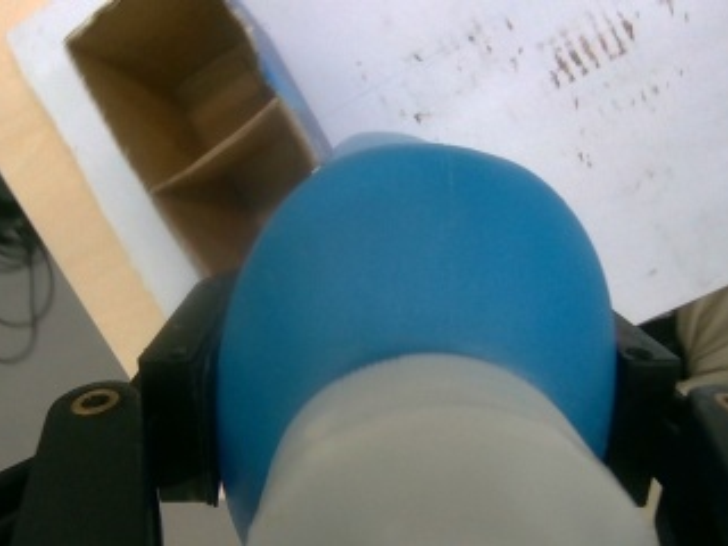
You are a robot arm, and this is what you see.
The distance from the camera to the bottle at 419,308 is seventy-two millimetres.
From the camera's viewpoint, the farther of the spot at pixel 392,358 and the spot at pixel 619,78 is the spot at pixel 619,78.
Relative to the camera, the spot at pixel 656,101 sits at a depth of four hundred twenty-five millimetres.
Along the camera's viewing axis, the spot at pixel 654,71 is four hundred twenty-one millimetres out.
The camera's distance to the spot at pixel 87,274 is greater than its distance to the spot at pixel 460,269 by four hundred twenty-two millimetres.
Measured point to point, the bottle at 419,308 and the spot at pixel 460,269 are nine millimetres apart.
